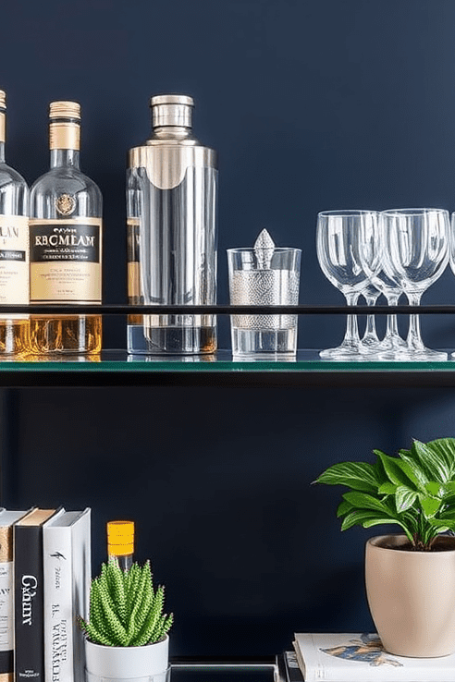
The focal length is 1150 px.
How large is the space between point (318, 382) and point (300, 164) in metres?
0.52

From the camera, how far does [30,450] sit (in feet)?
5.69

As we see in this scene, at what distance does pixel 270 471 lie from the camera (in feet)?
5.66

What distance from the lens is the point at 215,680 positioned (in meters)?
1.60

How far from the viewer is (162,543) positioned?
5.65 ft

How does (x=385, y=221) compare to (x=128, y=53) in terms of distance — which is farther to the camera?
(x=128, y=53)

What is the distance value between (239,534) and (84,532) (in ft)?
1.01

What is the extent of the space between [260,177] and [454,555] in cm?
64

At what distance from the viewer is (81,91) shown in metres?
1.74

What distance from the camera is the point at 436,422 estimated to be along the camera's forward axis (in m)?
1.73

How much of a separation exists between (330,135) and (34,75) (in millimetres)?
438

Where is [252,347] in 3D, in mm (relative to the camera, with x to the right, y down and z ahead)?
(32, 9, 1439)

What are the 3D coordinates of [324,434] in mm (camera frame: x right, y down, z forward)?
(145, 141, 1725)

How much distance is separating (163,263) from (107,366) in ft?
0.89

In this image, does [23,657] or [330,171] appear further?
[330,171]

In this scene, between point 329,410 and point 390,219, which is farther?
point 329,410

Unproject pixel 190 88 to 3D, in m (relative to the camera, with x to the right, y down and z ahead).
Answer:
(-0.05, -0.36, 1.74)

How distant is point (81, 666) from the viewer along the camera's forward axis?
142 cm

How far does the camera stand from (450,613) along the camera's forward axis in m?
1.43

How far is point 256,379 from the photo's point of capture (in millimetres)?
1309

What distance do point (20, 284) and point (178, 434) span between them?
1.33ft
